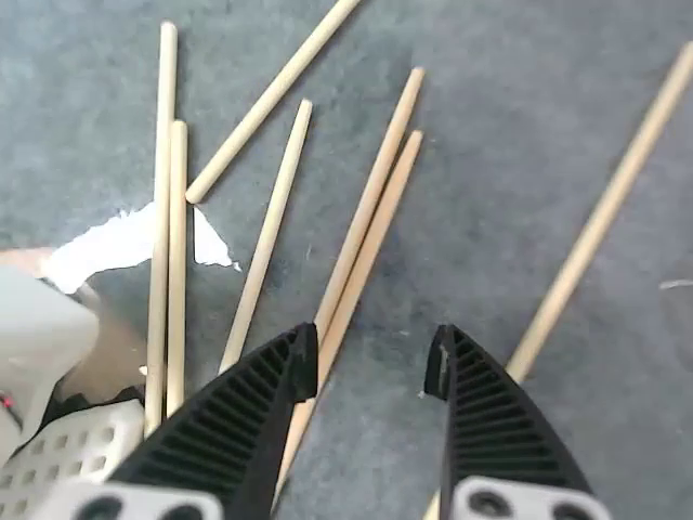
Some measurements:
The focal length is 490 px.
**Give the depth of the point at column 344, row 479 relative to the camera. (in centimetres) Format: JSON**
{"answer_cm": 18}

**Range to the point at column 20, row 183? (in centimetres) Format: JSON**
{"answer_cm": 19}

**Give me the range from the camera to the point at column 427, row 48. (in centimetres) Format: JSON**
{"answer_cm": 18}

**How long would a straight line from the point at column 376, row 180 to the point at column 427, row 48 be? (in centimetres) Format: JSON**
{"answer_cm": 5}

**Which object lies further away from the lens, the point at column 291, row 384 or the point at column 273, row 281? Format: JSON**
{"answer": "point at column 273, row 281"}

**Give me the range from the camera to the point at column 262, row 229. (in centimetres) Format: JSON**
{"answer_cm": 18}

